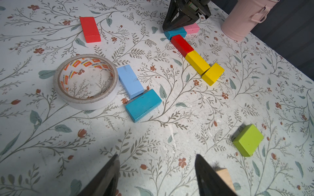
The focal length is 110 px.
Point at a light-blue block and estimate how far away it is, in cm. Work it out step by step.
Position in the image: (129, 81)
Edges: (121, 66), (137, 95)
Size in the image = √((137 - 121)² + (95 - 66)²) = 33 px
Actual size ≈ 6.2 cm
Depth = focal length × actual size / size in the image = 110 × 6.2 / 33 = 20.7 cm
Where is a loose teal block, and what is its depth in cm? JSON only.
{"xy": [143, 105], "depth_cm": 18.9}
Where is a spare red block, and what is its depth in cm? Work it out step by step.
Position in the image: (90, 28)
Edges: (87, 16), (94, 42)
Size in the image = √((94 - 87)² + (42 - 16)²) = 27 px
Actual size ≈ 6.1 cm
Depth = focal length × actual size / size in the image = 110 × 6.1 / 27 = 24.9 cm
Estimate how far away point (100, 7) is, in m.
0.30
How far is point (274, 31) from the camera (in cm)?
44.2
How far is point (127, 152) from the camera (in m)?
0.17
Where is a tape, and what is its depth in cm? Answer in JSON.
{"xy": [84, 81], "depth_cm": 19.9}
